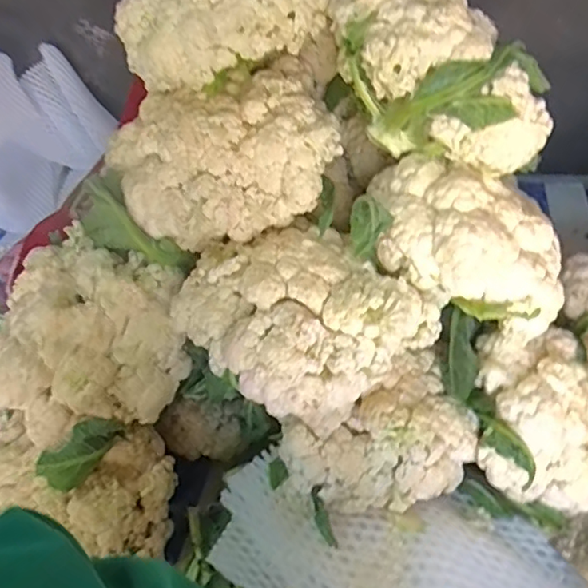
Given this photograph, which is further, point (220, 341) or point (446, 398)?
point (446, 398)

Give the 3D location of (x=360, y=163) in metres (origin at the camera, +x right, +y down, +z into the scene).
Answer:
(0.067, -0.131, 0.581)

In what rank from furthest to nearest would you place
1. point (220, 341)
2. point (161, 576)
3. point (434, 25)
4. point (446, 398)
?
point (446, 398)
point (220, 341)
point (434, 25)
point (161, 576)

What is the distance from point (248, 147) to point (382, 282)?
0.158m

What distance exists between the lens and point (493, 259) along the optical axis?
0.438 meters

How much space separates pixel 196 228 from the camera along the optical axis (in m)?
0.483

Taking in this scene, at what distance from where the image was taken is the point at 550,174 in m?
0.966

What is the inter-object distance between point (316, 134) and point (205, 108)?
9.6 centimetres

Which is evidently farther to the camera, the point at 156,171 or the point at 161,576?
the point at 156,171

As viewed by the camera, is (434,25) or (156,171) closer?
(434,25)

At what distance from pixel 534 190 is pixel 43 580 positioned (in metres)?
0.917

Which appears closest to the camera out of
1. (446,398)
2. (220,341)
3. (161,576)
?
(161,576)

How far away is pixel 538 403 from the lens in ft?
1.505

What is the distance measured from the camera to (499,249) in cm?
43.7

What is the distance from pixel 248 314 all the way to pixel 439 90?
0.219 metres

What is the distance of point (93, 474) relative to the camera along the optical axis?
48.3cm

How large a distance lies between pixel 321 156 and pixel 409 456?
10.18 inches

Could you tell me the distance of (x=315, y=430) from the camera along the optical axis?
479 millimetres

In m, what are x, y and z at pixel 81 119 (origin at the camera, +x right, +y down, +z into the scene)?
(-0.372, -0.305, 1.016)

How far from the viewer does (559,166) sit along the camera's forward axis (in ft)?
3.138

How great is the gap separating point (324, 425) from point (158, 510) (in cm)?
16.7

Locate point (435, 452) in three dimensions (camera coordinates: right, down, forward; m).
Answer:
(0.116, 0.130, 0.475)

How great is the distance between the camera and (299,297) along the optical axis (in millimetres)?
455
